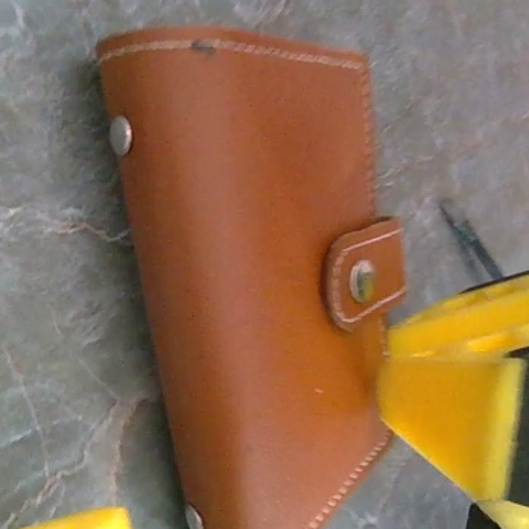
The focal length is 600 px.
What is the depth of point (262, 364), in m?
0.116
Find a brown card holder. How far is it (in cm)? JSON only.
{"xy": [242, 129], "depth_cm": 10.9}
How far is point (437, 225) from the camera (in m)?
0.210
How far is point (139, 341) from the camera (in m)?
0.116
